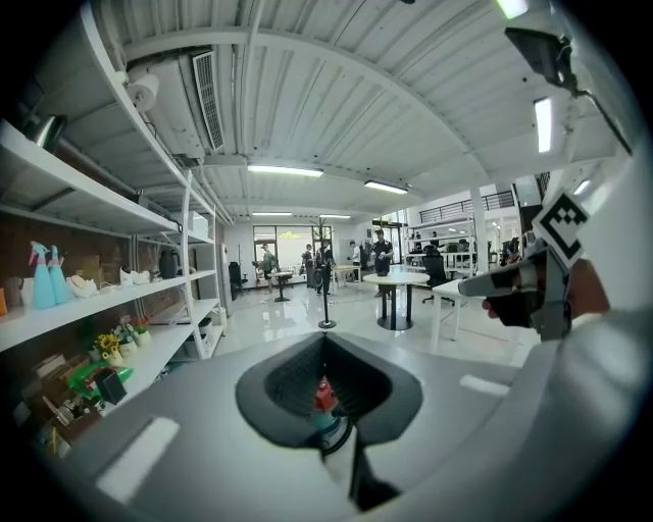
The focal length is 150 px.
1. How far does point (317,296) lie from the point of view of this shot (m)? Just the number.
4.136
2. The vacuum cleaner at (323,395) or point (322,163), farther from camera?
point (322,163)
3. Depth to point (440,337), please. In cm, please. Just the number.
149.4
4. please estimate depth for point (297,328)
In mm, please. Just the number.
2219
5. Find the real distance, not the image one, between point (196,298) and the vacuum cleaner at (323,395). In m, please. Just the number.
2.898
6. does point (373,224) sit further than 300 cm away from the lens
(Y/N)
Y.
